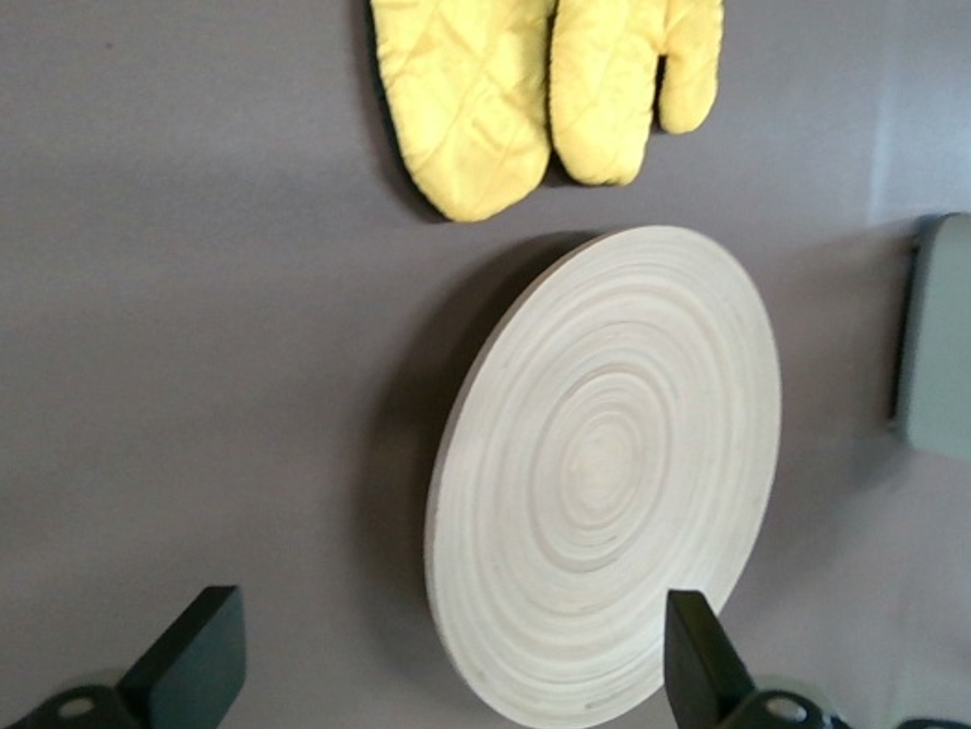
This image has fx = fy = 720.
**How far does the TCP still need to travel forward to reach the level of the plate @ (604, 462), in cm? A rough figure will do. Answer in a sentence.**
For the fingertips to be even with the plate @ (604, 462), the arm must advance 27 cm.

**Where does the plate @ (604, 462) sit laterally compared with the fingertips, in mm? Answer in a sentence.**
The lateral offset of the plate @ (604, 462) from the gripper fingertips is 74 mm to the right.

